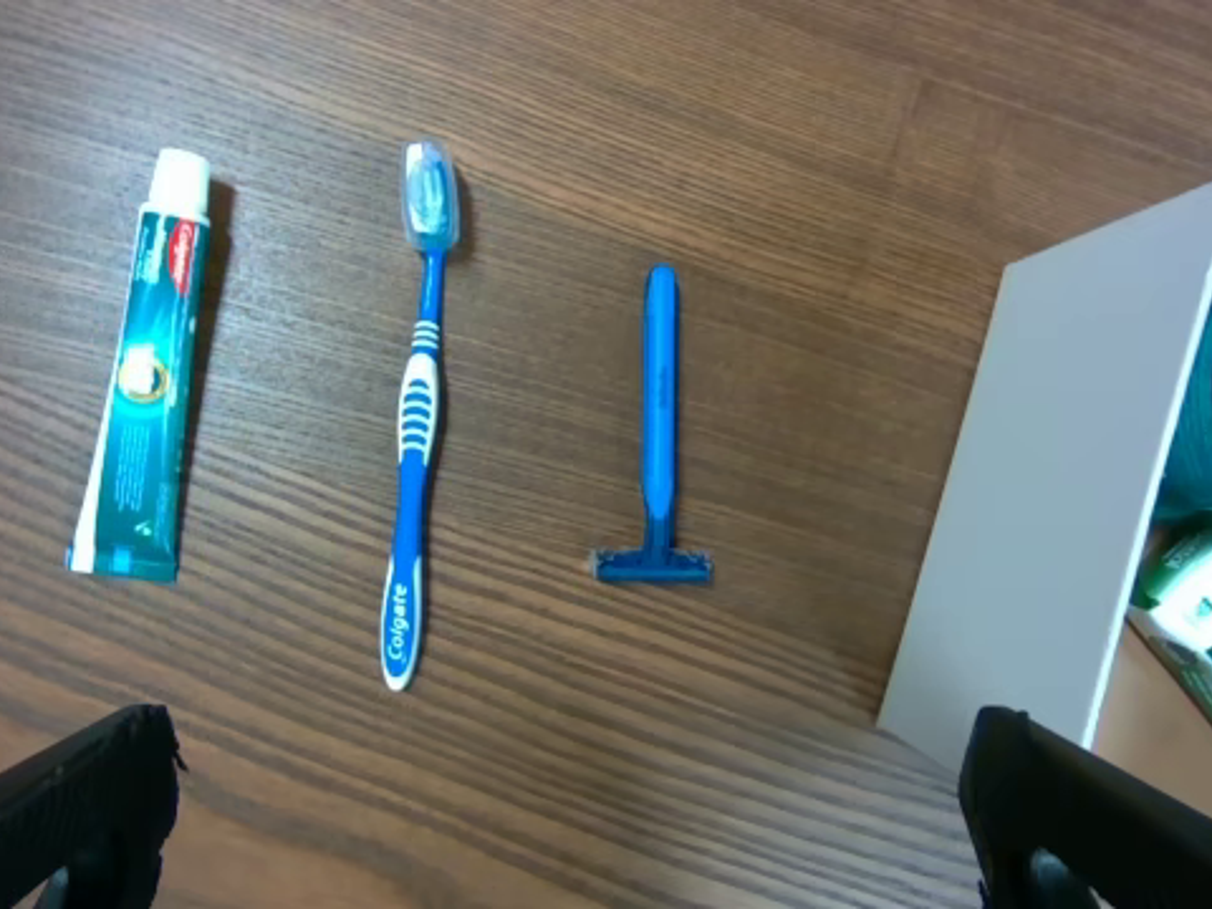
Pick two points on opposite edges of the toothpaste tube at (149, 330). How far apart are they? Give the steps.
Physical size ≈ 14.3 cm
Edge pixels: (121, 574), (170, 150)
Size in the image = √((170 - 121)² + (574 - 150)²) = 427 px
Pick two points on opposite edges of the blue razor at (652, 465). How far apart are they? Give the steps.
Physical size ≈ 11.1 cm
Edge pixels: (652, 271), (652, 582)
Size in the image = 582 - 271 = 311 px
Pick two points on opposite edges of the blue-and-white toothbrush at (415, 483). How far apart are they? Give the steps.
Physical size ≈ 18.6 cm
Edge pixels: (406, 683), (433, 143)
Size in the image = √((433 - 406)² + (683 - 143)²) = 541 px
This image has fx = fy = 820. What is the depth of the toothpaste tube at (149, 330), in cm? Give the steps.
Distance from the camera = focal length · physical size / size in the image = 820 · 14.3 / 427 = 27.5 cm
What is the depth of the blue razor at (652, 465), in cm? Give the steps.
Distance from the camera = focal length · physical size / size in the image = 820 · 11.1 / 311 = 29.3 cm
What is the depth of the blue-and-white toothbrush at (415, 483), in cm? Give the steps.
Distance from the camera = focal length · physical size / size in the image = 820 · 18.6 / 541 = 28.2 cm
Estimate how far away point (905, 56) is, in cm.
31.7
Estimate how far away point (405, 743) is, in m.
0.290
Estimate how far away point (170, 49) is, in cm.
28.9
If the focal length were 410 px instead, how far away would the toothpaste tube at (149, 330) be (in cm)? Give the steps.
Distance from the camera = focal length · physical size / size in the image = 410 · 14.3 / 427 = 13.7 cm
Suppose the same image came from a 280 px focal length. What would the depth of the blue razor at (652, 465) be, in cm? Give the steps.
Distance from the camera = focal length · physical size / size in the image = 280 · 11.1 / 311 = 10.0 cm
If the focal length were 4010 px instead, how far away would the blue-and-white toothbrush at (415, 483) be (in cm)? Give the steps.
Distance from the camera = focal length · physical size / size in the image = 4010 · 18.6 / 541 = 137.9 cm
